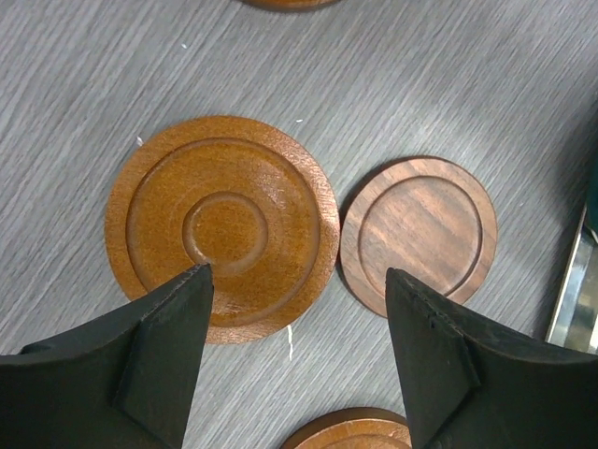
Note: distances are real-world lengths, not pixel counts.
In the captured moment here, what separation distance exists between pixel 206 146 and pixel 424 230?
118mm

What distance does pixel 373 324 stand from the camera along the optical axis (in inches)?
8.72

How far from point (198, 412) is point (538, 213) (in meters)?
0.22

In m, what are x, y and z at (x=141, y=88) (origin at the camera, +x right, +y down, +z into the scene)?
(-0.072, -0.062, 0.186)

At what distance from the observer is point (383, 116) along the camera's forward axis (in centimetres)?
20.5

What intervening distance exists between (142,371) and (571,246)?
24.4 centimetres

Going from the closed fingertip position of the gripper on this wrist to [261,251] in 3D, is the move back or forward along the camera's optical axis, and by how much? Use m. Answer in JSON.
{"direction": "forward", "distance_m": 0.049}

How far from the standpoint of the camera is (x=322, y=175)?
0.19m

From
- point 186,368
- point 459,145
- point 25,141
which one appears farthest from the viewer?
point 459,145

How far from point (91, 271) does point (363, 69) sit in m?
0.17

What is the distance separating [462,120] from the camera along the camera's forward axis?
211 millimetres

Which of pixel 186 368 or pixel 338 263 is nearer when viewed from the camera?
pixel 186 368

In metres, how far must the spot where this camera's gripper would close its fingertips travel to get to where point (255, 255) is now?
0.05

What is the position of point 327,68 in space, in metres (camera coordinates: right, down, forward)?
(0.014, -0.076, 0.197)

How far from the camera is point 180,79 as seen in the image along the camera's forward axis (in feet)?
0.62

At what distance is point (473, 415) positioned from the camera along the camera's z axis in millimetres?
72

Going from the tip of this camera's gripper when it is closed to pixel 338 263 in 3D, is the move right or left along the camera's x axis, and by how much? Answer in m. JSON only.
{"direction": "right", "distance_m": 0.021}

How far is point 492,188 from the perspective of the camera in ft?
0.72

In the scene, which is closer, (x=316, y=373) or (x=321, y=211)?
(x=321, y=211)

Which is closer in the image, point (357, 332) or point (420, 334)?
point (420, 334)

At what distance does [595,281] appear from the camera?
0.755ft

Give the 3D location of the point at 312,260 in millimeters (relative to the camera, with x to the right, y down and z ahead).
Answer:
(7, 18, 200)

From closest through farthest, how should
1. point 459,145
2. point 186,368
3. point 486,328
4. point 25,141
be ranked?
point 486,328, point 186,368, point 25,141, point 459,145

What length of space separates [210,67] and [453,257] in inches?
6.17

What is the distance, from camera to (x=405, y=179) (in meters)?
0.20

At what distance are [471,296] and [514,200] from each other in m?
0.06

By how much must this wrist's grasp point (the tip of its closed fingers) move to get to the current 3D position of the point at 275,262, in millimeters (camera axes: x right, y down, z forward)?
(-11, 0, 49)
